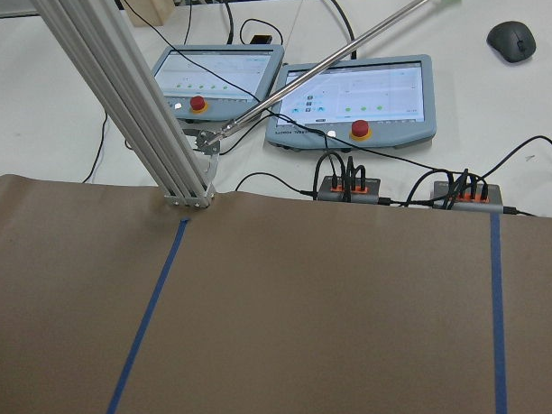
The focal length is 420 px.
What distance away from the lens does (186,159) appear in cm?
52.2

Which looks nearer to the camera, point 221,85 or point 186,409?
point 186,409

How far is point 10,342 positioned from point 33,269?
10.5 cm

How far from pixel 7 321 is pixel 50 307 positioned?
0.062m

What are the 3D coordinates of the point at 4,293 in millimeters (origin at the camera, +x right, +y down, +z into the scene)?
(-381, 121, 587)

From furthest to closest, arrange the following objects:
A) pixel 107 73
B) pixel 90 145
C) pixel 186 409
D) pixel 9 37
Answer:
pixel 9 37 → pixel 90 145 → pixel 186 409 → pixel 107 73

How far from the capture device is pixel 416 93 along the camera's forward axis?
0.747 m

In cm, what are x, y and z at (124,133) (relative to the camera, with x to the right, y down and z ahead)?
(-17.7, -8.7, 49.1)

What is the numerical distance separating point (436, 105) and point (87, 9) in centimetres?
60.7

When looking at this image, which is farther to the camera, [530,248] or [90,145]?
[90,145]

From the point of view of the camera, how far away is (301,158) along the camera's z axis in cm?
75.1

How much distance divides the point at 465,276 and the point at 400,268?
7.1cm

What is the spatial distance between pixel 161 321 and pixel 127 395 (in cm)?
8.7

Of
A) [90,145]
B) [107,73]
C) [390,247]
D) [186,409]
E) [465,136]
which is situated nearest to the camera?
[107,73]

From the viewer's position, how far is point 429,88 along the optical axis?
0.741 metres

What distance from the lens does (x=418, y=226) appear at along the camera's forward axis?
1.691 feet

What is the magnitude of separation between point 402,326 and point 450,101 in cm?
48.1

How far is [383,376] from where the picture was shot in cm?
42.8

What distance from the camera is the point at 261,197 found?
1.931 ft

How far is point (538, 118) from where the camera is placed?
69.8 centimetres

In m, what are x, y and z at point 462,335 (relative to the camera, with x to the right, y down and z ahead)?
(0.195, 0.135, 0.434)

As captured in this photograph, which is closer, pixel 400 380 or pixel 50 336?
pixel 400 380

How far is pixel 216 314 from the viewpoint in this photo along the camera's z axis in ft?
1.655
